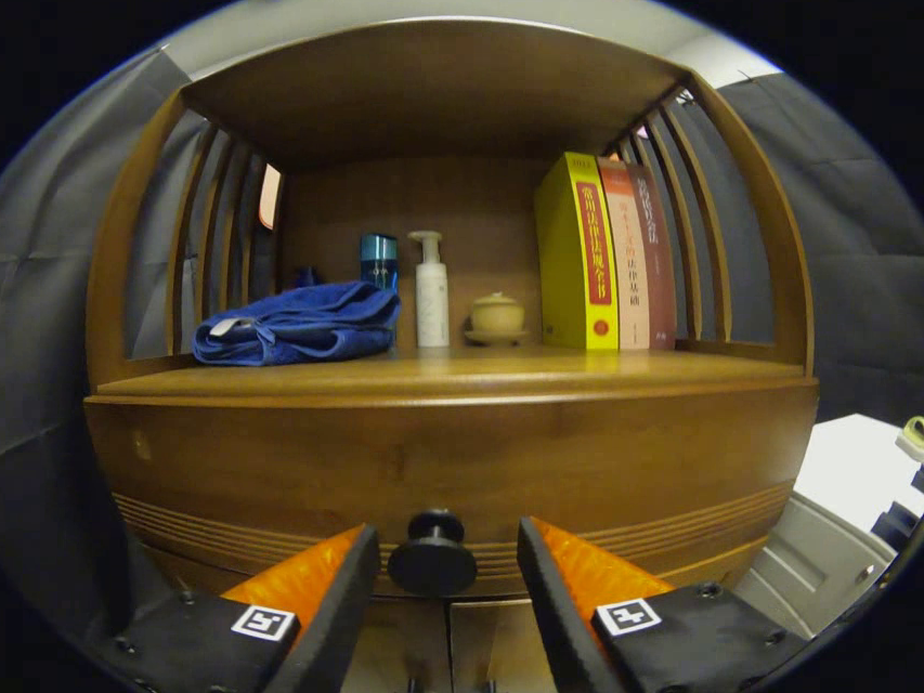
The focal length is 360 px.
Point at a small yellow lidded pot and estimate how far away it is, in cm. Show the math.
Location: (496, 315)
Edge pixels: (467, 319), (524, 319)
Size in the image = 524 - 467 = 57 px
Actual size ~ 7.6 cm
Depth = focal length * actual size / size in the image = 360 * 7.6 / 57 = 48.0 cm
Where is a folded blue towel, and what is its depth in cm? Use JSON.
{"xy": [300, 326], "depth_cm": 27.1}
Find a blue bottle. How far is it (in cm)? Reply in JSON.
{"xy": [379, 261], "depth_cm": 44.7}
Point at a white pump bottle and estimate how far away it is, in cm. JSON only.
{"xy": [430, 293], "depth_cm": 47.0}
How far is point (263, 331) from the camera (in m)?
0.27
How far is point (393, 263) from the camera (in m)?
0.46
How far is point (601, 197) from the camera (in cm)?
32.6
